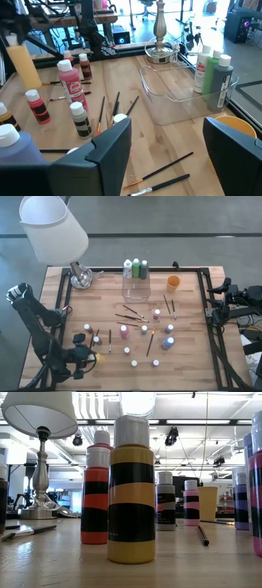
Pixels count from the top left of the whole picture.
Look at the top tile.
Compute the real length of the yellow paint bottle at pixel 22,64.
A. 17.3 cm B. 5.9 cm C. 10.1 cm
A.
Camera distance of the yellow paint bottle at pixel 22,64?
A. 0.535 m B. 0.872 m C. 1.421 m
A.
